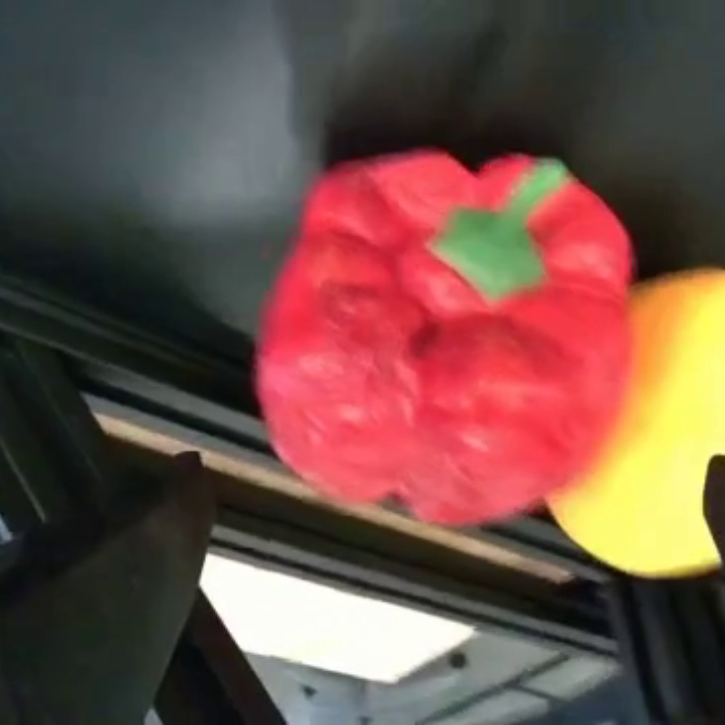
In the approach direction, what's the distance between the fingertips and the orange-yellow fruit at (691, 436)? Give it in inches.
1 in
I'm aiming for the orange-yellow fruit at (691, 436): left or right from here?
Right
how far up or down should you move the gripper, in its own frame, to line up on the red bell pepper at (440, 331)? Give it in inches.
1 in up
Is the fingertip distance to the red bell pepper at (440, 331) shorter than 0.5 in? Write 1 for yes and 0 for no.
0
